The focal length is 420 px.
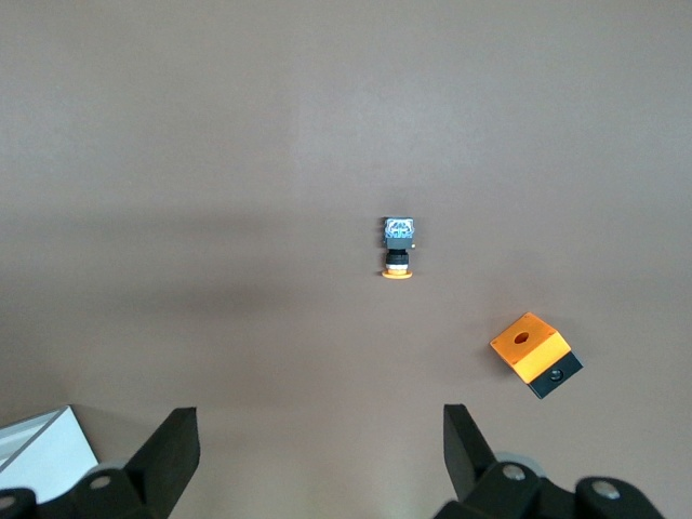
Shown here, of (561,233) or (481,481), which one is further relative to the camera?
(561,233)

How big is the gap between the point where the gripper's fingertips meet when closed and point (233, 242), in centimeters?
40.8

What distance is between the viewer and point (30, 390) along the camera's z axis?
562 millimetres

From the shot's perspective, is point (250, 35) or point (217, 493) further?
point (217, 493)

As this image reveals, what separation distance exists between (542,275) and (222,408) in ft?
1.586

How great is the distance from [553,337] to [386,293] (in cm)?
21.5

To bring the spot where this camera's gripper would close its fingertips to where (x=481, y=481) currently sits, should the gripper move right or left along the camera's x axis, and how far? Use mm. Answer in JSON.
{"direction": "right", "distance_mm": 45}

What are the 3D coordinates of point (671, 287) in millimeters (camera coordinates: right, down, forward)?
(462, 37, 592)

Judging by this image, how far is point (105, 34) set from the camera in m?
0.477

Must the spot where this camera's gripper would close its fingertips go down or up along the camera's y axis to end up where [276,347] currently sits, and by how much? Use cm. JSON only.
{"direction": "down", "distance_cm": 5.9}

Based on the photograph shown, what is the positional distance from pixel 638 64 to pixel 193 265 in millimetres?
621

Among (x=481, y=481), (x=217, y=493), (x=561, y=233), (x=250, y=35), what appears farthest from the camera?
(x=217, y=493)

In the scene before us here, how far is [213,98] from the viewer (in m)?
0.499

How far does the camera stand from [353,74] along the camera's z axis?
1.652 feet

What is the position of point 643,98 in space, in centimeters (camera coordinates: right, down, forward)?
(37.9, -20.8, 53.2)

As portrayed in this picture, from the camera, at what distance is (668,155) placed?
1.804 feet

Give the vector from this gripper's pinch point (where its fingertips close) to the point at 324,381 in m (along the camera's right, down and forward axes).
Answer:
(-0.023, 0.109, 0.425)

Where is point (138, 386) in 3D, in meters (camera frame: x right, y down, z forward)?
(-0.288, 0.173, 0.572)

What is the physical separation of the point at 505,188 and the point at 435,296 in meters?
0.170

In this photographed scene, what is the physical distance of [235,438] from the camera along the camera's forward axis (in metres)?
0.599

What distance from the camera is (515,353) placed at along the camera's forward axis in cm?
53.9

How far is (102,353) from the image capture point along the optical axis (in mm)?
558

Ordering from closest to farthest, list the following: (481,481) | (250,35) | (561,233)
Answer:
(481,481), (250,35), (561,233)

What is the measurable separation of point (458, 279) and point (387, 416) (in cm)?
22.6

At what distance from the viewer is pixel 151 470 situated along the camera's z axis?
115mm

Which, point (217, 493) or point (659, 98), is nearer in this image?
point (659, 98)

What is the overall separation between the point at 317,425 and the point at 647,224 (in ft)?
1.770
